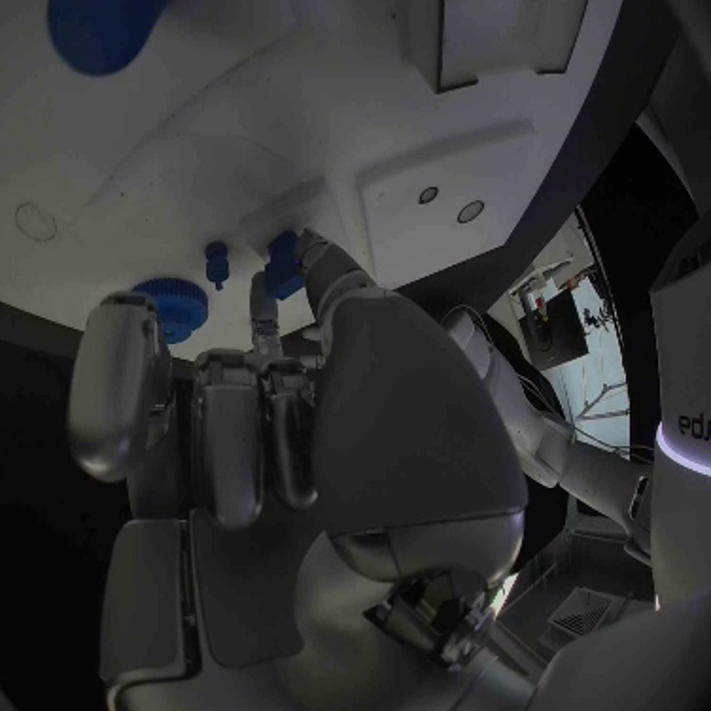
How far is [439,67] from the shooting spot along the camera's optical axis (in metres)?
0.059

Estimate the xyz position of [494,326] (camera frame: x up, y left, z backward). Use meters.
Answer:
(0.116, -0.774, -1.305)

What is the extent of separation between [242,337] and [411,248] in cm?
18.5

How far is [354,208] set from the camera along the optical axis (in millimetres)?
142

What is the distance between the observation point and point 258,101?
0.226 ft

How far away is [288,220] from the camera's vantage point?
12.3cm

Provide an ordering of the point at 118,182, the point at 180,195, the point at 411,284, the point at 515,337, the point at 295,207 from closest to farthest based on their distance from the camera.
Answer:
the point at 118,182
the point at 180,195
the point at 295,207
the point at 411,284
the point at 515,337

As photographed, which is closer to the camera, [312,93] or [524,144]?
[312,93]

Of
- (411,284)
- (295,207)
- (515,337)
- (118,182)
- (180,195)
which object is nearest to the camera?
(118,182)

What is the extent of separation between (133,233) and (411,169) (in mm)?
149

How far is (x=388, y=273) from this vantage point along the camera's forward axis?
0.745 feet

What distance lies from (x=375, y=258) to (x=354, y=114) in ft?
0.347

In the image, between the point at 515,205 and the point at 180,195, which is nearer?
the point at 180,195

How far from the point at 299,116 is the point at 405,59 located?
0.153ft

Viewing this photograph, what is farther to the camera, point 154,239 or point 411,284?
point 411,284

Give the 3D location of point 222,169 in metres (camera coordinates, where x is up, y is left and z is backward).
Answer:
(0.065, 0.057, -0.087)

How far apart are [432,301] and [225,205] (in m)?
0.326

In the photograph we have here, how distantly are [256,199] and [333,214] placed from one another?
0.043 m

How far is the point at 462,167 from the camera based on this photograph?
4.96 inches

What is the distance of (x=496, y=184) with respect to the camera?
0.493ft

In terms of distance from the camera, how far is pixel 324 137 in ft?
0.307

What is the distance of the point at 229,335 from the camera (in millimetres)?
241

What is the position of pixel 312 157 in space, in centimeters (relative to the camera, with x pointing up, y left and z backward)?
(7.3, 1.8, -10.2)
